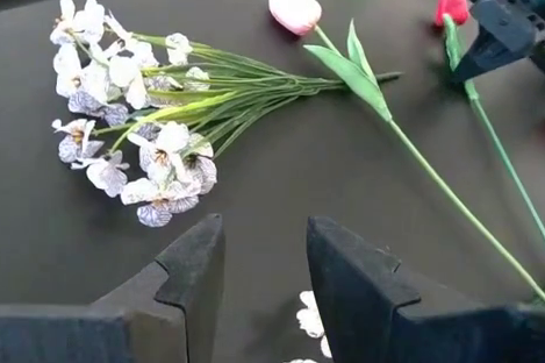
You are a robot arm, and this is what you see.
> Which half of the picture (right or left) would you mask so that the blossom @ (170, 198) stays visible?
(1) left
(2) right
(2)
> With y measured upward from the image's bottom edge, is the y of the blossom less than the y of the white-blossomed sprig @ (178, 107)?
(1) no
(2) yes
(2)
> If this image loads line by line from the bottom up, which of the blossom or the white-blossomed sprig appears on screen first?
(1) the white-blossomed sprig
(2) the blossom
(2)
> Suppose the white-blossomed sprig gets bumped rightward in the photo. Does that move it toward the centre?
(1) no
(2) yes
(2)
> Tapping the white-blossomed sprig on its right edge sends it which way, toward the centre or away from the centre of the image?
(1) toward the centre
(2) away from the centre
(2)
